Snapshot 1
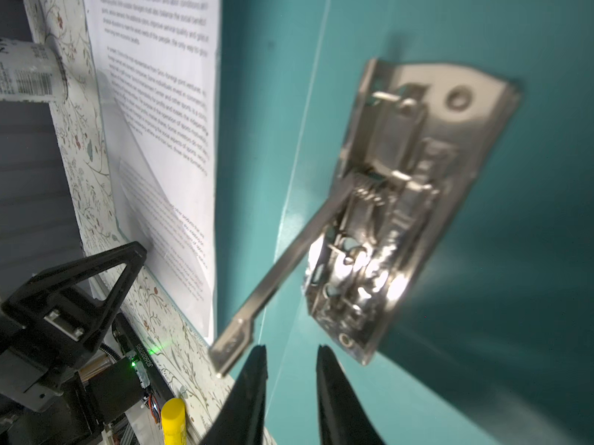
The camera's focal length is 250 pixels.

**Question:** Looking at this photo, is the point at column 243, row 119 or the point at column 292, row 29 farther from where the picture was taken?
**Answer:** point at column 243, row 119

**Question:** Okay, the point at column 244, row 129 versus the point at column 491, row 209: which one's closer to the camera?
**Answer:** point at column 491, row 209

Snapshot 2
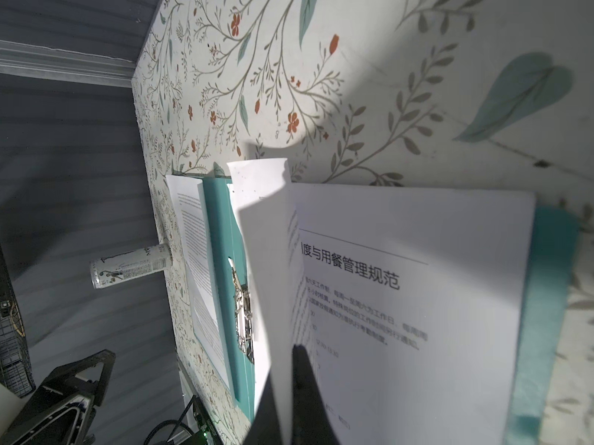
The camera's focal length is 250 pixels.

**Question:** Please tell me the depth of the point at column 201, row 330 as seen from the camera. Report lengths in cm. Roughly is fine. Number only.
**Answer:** 46

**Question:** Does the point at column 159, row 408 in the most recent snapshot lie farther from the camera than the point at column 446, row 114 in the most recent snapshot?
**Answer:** Yes.

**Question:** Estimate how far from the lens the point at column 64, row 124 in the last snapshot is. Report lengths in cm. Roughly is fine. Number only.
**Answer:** 56

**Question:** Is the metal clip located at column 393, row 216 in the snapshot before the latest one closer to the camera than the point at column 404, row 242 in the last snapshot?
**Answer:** Yes.

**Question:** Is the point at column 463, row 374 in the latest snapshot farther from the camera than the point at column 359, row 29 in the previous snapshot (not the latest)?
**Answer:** Yes.

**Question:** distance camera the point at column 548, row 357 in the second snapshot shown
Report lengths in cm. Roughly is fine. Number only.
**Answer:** 9

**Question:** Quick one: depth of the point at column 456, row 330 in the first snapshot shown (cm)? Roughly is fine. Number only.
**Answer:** 8

